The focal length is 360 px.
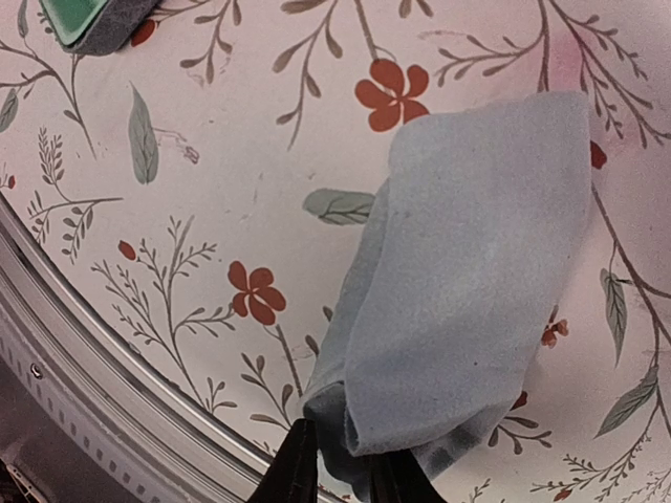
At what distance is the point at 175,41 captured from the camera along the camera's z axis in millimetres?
82

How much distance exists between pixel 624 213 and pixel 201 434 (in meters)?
0.160

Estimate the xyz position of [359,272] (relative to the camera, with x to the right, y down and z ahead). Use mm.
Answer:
(5, 6, 88)

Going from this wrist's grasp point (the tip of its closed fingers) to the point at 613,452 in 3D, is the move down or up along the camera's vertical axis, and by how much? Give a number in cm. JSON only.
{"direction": "down", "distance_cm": 1.9}

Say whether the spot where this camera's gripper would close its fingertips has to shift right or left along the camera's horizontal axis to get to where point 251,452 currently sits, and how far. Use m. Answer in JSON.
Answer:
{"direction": "left", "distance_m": 0.034}

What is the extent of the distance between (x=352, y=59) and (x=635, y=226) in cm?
8.1

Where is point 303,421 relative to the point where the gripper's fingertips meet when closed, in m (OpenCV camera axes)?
(-0.011, -0.006, -0.004)

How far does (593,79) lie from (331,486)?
153mm

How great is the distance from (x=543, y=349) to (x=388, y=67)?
3.18 inches

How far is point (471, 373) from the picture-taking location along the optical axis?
8.1 centimetres

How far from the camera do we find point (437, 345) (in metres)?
0.081

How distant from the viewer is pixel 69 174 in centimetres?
10.4

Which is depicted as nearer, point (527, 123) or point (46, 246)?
point (527, 123)

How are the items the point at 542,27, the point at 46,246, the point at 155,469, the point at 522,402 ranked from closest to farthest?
1. the point at 542,27
2. the point at 522,402
3. the point at 46,246
4. the point at 155,469

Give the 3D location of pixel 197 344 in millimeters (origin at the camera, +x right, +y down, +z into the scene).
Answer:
(-46, 31, 109)

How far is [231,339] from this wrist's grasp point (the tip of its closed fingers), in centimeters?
4.3

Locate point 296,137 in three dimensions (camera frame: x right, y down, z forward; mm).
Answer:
(-10, -27, 82)

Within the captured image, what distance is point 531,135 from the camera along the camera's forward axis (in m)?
0.068

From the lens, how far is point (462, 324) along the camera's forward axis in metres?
0.080

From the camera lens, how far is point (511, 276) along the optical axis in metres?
0.075

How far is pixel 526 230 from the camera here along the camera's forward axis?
0.237 ft

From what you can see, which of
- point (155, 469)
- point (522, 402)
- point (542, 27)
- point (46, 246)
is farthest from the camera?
point (155, 469)

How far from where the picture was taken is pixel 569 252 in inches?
2.88

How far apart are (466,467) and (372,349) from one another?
6.0 cm

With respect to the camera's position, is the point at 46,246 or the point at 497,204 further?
the point at 46,246

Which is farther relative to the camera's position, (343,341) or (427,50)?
(343,341)
